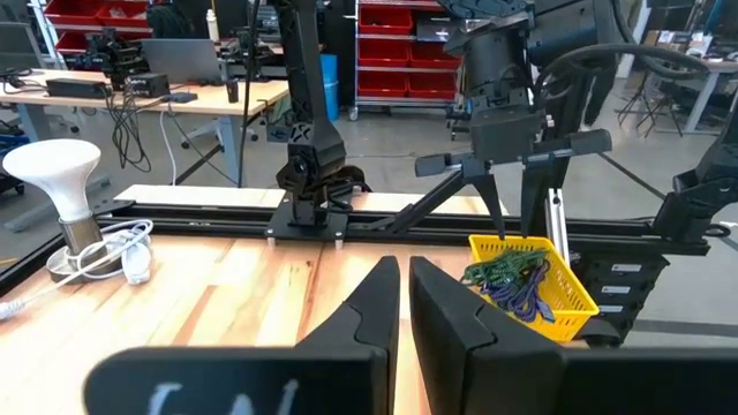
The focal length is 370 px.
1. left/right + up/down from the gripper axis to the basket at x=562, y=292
right by 22.1 cm and down by 19.3 cm
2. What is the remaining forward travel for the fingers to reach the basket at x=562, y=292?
29.7 cm
